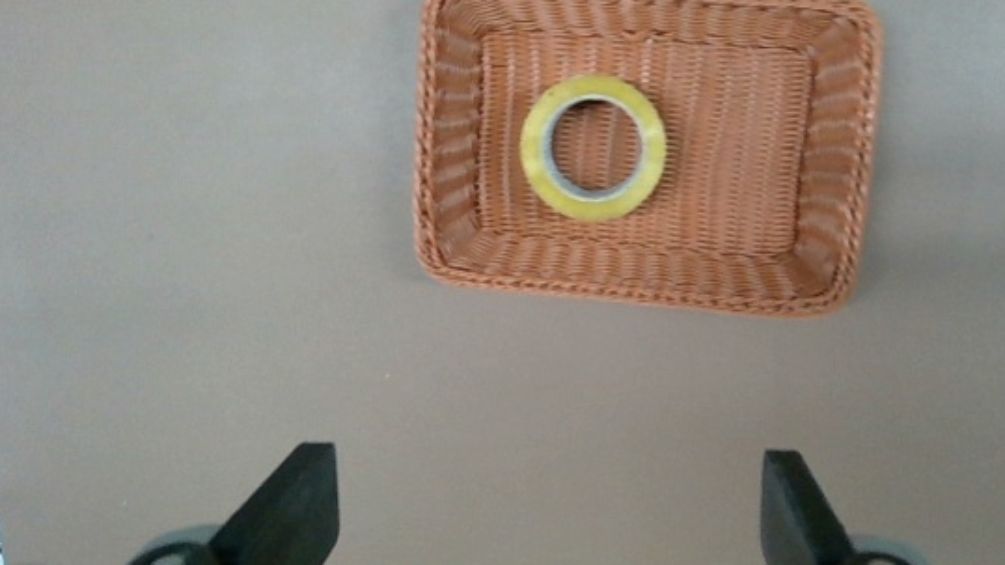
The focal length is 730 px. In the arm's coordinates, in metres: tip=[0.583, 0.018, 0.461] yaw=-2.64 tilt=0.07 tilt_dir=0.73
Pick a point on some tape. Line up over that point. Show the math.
Tape: pixel (580, 204)
Going straight down, the gripper lands at: (621, 232)
Offset right in the image ≈ -0.031 m
Offset up in the image ≈ 0.028 m
Image right, in the arm's axes = (cos(yaw), sin(yaw)) = (cos(-2.64), sin(-2.64)) = (-0.877, -0.481)
Image up, in the arm's axes = (-sin(yaw), cos(yaw)) = (0.481, -0.877)
Move = offset right * image right + offset up * image up = -0.031 * (-0.877, -0.481) + 0.028 * (0.481, -0.877) = (0.041, -0.010) m
Target = tip + move = (0.583, 0.018) + (0.041, -0.010) = (0.624, 0.008) m
Distance to move = sqrt(0.041^2 + (-0.010)^2) = 0.042 m
Lined up before moving (within 0.02 m)? 0.042 >= 0.02, so no
